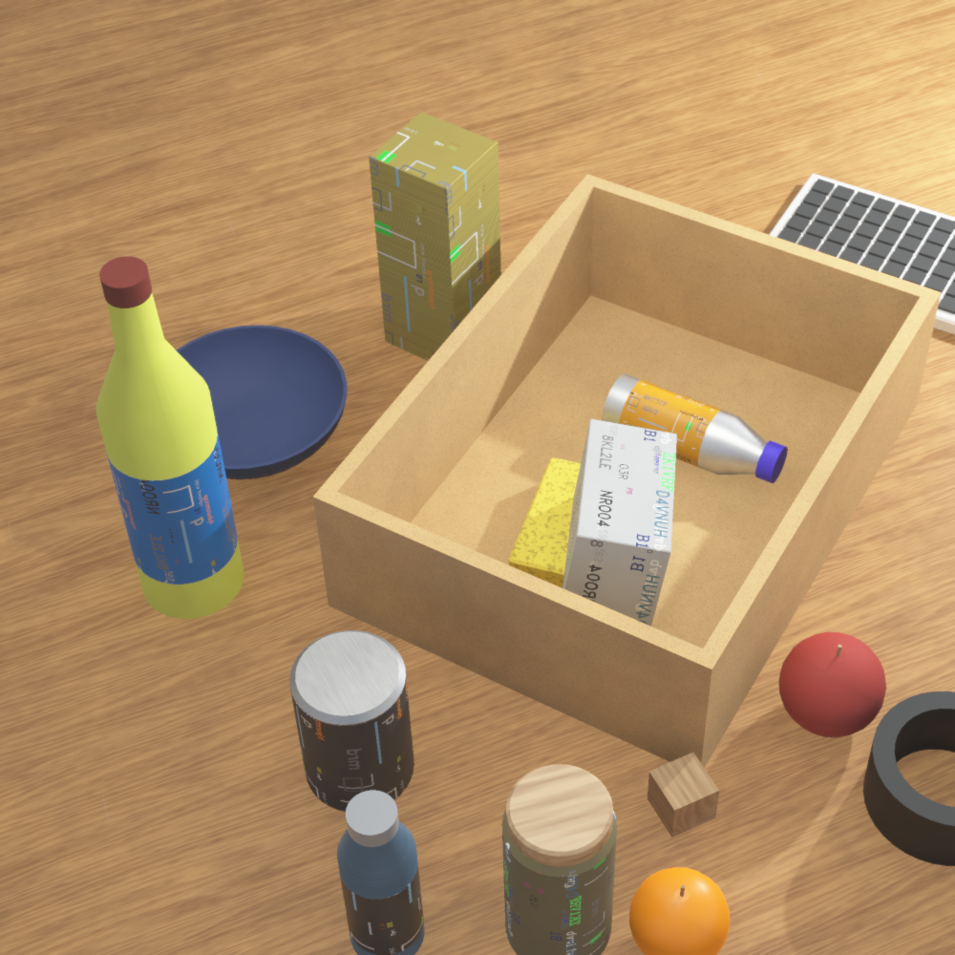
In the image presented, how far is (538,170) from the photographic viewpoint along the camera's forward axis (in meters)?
1.667

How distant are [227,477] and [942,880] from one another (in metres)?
0.593

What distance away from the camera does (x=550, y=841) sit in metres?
1.029

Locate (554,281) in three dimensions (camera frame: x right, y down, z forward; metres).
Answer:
(0.062, -0.158, 1.459)

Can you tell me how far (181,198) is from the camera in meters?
1.654

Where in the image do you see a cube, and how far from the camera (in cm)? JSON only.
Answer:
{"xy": [683, 795], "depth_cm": 117.4}

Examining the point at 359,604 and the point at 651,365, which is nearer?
the point at 359,604

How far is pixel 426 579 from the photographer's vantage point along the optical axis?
1236 millimetres

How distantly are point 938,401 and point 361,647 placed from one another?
55.5cm

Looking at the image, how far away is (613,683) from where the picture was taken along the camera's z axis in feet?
3.944

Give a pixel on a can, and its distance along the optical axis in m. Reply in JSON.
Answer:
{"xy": [352, 717], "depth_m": 1.130}

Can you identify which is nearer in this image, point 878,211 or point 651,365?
point 651,365

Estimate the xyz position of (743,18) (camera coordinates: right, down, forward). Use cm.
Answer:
(26.7, -46.1, 182.3)

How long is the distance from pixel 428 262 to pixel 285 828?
46.2 cm

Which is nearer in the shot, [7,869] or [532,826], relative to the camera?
[532,826]

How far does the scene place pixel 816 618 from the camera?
4.297 ft

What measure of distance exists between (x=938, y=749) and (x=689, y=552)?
234mm

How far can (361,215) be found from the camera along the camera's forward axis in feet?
5.350

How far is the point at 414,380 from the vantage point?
1315 mm
